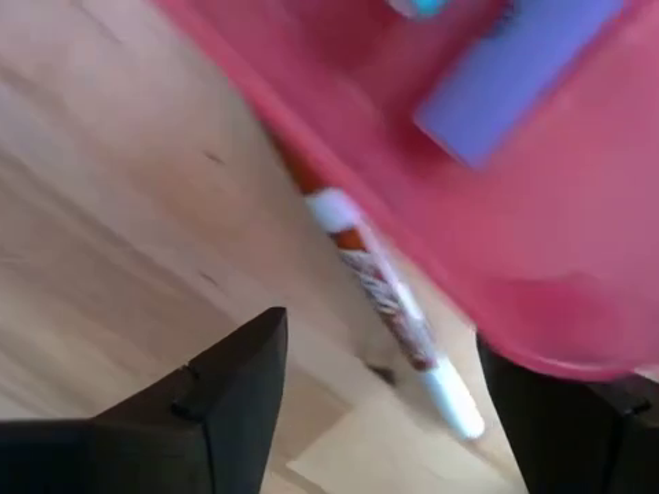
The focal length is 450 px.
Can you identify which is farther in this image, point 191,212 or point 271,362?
point 191,212

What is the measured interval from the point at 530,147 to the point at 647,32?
0.113 feet

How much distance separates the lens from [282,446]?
0.141 metres

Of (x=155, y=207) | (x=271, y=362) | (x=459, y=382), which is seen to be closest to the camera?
(x=271, y=362)

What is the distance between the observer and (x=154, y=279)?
0.118 metres

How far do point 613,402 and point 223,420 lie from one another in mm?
55

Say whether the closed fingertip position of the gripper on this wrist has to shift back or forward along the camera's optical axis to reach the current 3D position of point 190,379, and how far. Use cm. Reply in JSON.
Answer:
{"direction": "back", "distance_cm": 3.9}

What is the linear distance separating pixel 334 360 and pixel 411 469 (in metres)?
0.053

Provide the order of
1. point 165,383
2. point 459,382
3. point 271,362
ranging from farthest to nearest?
point 459,382 > point 271,362 > point 165,383

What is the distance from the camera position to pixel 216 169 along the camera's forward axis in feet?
0.353

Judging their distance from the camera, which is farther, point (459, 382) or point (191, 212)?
point (459, 382)

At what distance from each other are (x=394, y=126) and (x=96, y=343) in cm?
9.9

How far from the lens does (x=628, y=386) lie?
0.065 metres

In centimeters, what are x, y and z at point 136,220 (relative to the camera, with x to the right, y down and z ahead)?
(-4.8, -0.7, 11.2)

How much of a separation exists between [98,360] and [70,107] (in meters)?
0.068

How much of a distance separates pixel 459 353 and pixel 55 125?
0.394ft

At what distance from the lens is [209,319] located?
123mm

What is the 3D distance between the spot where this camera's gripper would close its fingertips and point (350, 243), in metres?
0.022

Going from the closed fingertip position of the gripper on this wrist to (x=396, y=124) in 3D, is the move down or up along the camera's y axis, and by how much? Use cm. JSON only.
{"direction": "up", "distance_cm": 4.7}

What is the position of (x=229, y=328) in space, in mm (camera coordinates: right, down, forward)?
(-27, 23, 124)

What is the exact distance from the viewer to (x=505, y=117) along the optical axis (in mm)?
84

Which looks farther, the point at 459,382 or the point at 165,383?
the point at 459,382

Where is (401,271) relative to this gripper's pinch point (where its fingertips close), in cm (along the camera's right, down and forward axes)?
(0.5, -1.2, 1.0)

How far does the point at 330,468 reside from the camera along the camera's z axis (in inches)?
5.75

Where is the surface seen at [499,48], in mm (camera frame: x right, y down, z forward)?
(32, -37, 82)

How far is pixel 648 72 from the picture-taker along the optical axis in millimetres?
100

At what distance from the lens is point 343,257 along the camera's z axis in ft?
0.372
